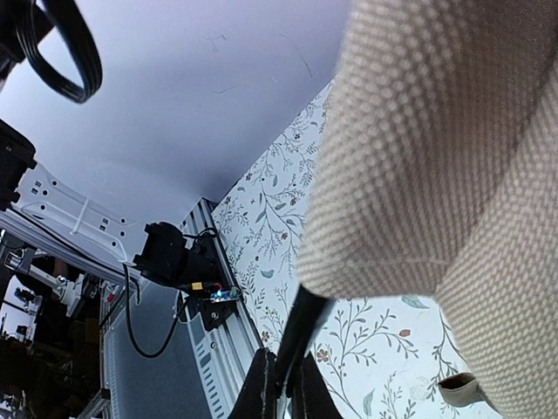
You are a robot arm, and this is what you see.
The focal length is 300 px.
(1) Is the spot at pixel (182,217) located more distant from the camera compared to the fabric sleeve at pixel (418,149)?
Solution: yes
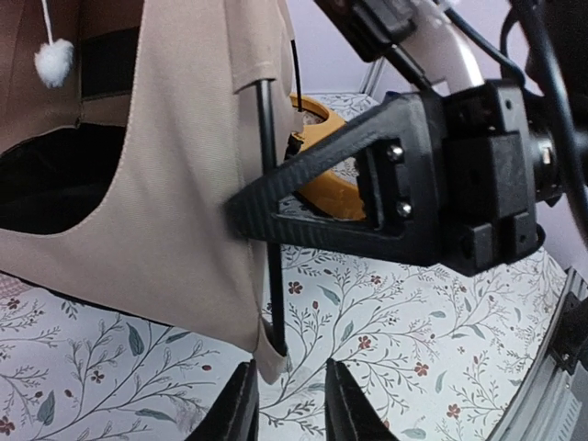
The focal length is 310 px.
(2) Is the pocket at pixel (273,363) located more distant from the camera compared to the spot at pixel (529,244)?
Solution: yes
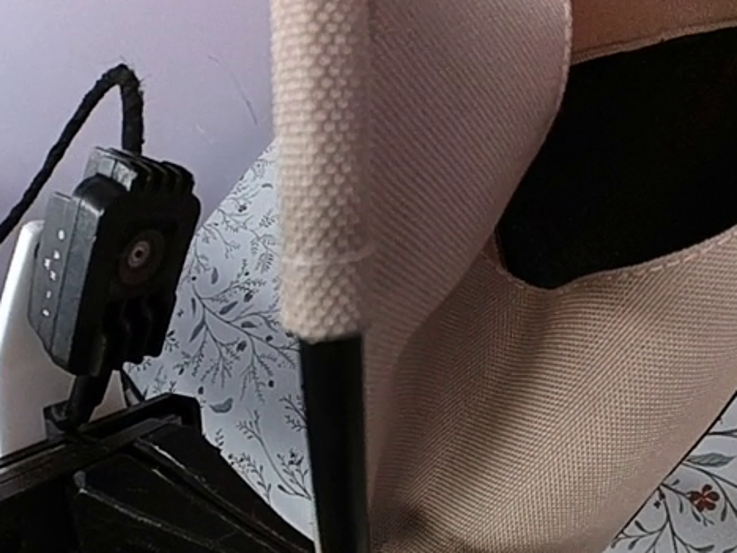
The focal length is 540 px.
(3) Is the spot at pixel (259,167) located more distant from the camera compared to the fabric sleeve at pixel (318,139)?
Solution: yes
